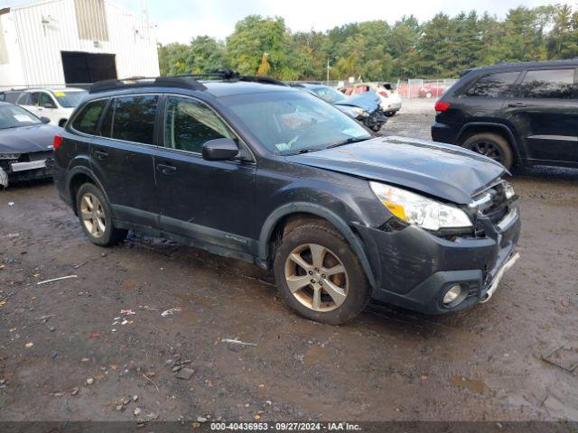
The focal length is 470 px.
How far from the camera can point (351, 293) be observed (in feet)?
10.7

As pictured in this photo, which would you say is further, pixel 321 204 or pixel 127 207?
pixel 127 207

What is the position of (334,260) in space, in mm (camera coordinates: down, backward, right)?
(317, -3373, 331)

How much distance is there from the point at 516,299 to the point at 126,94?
4.11 meters

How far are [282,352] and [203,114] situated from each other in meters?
2.11

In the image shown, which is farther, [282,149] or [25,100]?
[25,100]

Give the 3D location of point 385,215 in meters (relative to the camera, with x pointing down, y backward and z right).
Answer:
(-0.01, -3.03, 0.63)

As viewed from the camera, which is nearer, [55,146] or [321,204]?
[321,204]

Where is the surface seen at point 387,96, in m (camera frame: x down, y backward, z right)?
(-5.47, -21.11, 4.49)

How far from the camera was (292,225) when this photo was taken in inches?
141

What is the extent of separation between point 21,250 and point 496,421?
5.18 metres

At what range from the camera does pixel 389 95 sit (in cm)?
2127

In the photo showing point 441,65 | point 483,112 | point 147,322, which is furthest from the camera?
point 441,65

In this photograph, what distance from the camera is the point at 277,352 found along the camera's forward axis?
321 centimetres

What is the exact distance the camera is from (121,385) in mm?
2912

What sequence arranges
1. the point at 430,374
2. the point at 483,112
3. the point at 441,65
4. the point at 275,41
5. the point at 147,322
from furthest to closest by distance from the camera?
the point at 441,65 → the point at 275,41 → the point at 483,112 → the point at 147,322 → the point at 430,374

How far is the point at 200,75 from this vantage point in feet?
16.3

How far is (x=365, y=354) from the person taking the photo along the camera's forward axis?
315 cm

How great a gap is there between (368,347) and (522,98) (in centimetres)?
550

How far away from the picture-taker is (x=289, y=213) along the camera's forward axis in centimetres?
347

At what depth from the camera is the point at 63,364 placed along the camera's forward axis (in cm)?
315

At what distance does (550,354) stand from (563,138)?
4682 mm

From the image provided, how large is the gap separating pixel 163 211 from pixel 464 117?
210 inches
